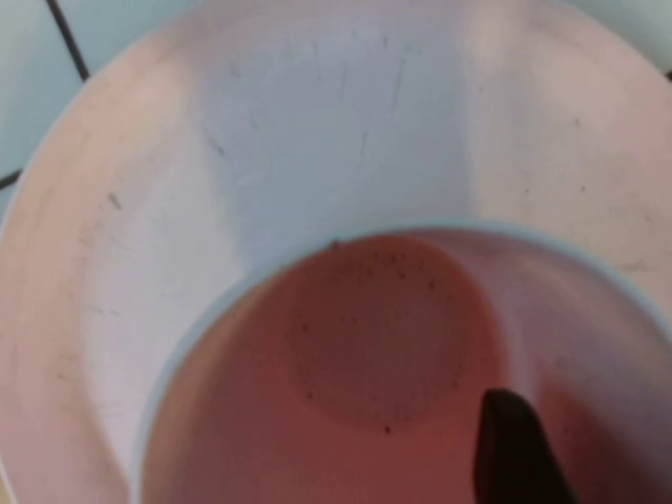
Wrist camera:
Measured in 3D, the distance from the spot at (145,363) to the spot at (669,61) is 7 inches.
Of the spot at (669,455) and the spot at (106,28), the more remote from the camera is the spot at (106,28).
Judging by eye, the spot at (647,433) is 4 inches from the camera.
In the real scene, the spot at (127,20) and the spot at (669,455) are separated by 6 inches, point to point.
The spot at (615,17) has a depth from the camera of 7 inches.
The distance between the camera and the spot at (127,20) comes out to 7 inches.
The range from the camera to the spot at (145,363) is 7 inches.
